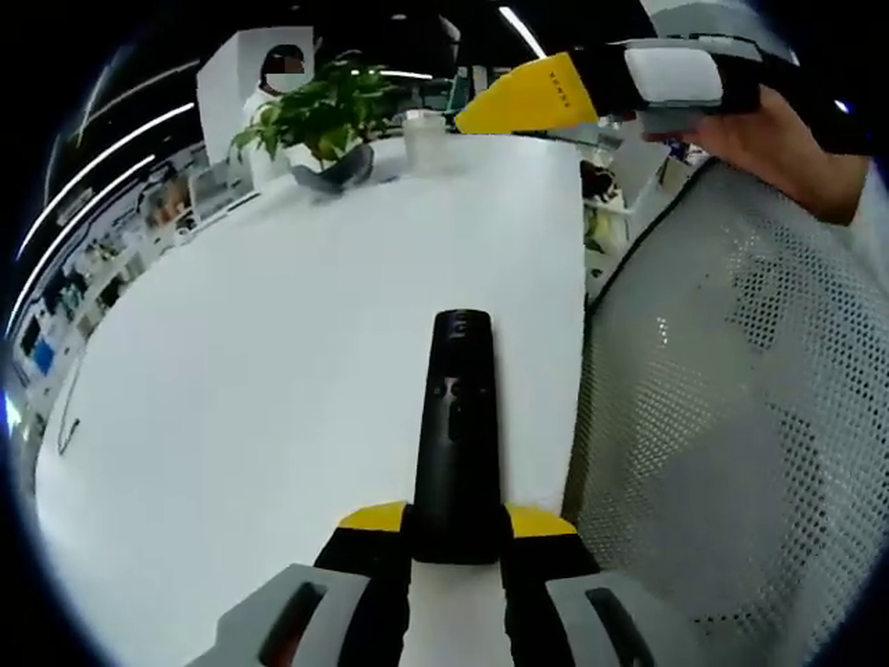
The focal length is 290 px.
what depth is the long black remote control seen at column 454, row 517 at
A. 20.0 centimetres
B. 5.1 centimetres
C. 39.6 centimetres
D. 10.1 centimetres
D.

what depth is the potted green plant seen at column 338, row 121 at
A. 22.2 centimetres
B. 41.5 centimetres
B.

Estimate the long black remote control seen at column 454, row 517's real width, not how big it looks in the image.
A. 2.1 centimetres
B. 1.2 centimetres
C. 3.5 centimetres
C.

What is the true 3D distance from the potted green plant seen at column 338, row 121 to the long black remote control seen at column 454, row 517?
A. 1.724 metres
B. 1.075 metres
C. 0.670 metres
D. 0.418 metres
C.

